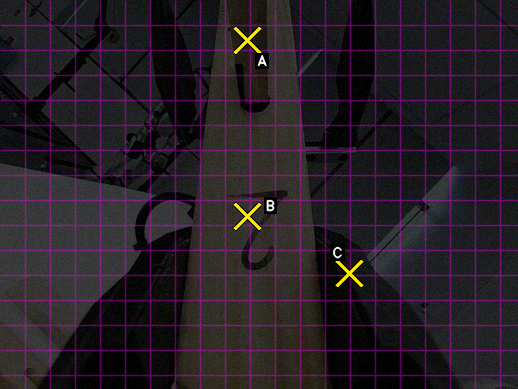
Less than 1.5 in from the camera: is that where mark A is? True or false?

false

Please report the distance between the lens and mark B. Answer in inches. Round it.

3 in

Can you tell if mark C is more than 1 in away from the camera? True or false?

true

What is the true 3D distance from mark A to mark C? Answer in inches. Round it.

3 in

